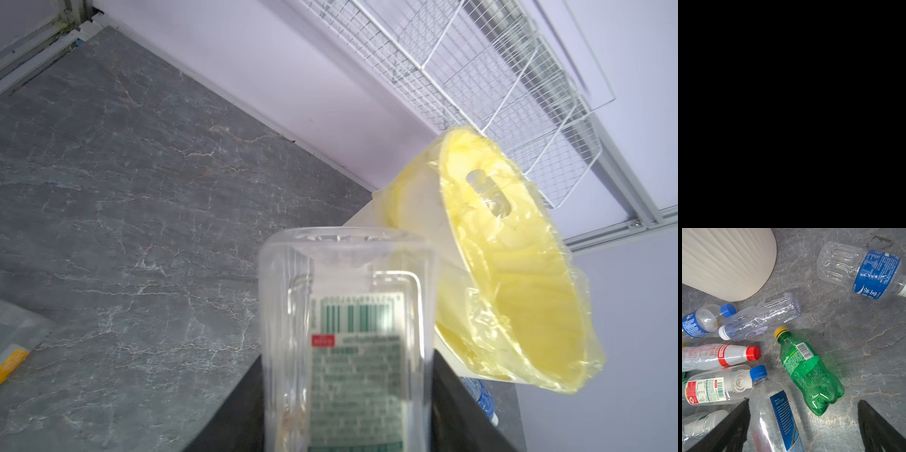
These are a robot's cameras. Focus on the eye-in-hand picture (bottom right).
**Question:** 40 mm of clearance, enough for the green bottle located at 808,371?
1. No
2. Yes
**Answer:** 1

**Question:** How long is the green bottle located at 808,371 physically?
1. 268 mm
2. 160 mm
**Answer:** 2

